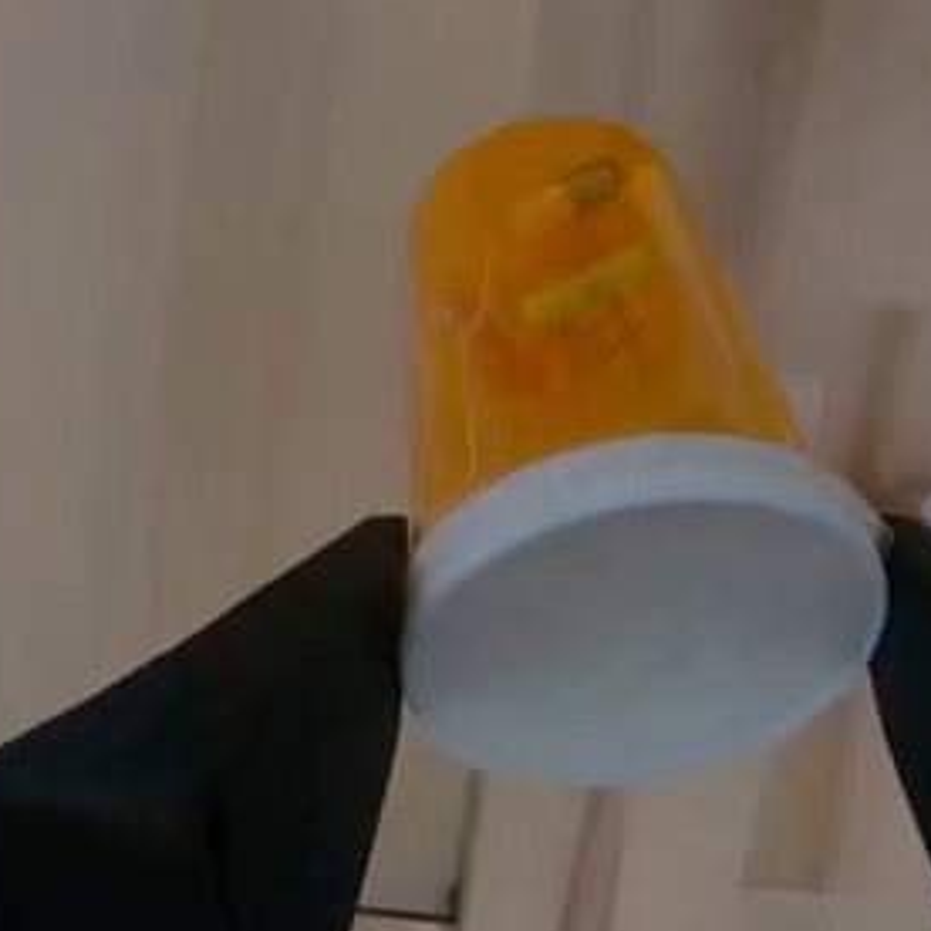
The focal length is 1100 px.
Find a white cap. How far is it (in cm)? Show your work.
Position in the image: (652, 581)
Edges: (413, 610), (885, 610)
Size in the image = 885 − 413 = 472 px
True size ≈ 4.2 cm
Distance from the camera = focal length × true size / size in the image = 1100 × 4.2 / 472 = 9.8 cm
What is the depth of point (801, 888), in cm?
36.8
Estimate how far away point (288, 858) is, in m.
0.070
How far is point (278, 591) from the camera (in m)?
0.086
